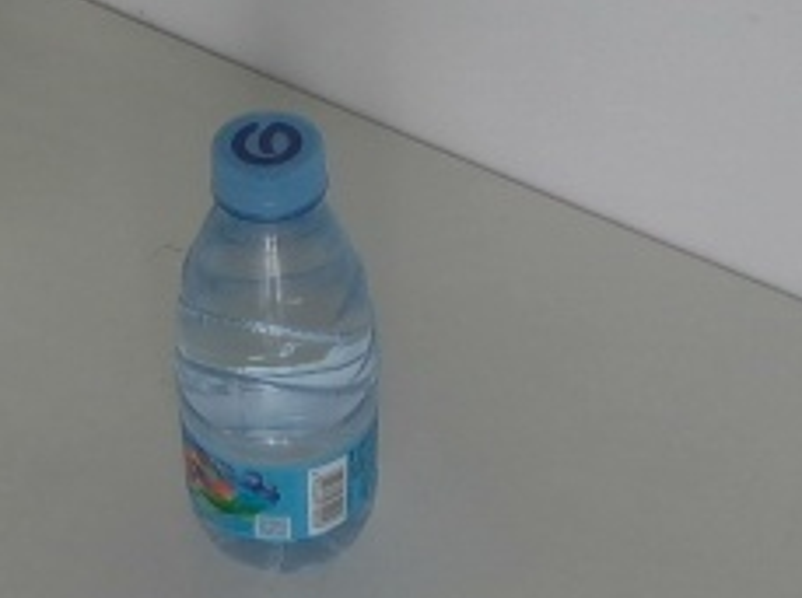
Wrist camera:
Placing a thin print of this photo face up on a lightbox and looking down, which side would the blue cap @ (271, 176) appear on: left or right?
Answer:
left
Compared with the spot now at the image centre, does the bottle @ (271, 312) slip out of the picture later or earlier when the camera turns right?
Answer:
earlier
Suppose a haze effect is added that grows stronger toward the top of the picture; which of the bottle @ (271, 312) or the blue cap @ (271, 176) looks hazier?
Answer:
the blue cap
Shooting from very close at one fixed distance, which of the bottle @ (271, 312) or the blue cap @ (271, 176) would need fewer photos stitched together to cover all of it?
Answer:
the blue cap
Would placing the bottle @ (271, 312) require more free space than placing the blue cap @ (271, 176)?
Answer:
yes
